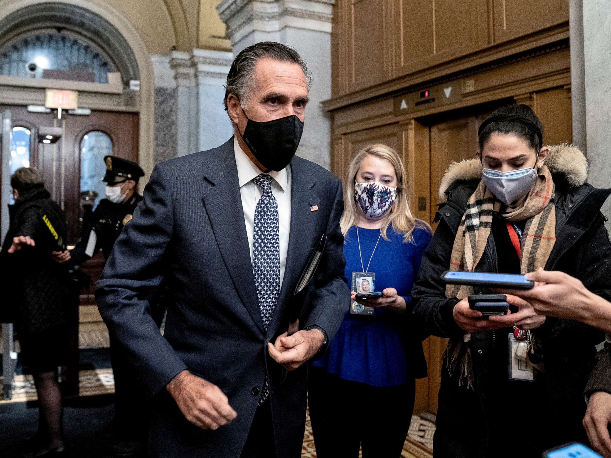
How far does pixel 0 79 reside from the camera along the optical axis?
293 inches

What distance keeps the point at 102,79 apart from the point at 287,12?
15.2 ft

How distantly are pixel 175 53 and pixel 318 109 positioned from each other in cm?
379

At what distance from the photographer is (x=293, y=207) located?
61.1 inches

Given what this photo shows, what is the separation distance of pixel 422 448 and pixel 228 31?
13.5ft

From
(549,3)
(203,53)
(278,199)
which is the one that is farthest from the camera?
(203,53)

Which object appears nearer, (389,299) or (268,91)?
(268,91)

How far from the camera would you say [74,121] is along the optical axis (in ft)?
26.2

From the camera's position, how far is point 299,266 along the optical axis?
1514 mm

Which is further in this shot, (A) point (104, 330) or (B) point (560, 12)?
(A) point (104, 330)

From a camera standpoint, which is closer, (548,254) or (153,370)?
(153,370)

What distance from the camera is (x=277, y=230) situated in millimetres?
1533

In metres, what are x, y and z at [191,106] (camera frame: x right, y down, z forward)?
(-1.60, -1.72, 7.74)

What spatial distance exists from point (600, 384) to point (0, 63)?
8.66 m

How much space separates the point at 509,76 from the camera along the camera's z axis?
329 centimetres

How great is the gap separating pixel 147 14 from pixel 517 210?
755 cm

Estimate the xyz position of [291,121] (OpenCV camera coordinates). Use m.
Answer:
(-0.04, -0.29, 1.52)

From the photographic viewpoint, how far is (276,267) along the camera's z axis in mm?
1509

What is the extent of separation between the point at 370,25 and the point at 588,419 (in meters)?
3.80

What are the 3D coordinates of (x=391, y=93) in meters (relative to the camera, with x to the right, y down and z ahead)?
(0.65, -1.03, 4.20)

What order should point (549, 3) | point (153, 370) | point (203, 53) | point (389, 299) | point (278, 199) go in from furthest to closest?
point (203, 53), point (549, 3), point (389, 299), point (278, 199), point (153, 370)

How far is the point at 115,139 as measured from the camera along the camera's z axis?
8098 millimetres

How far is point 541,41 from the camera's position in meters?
3.01
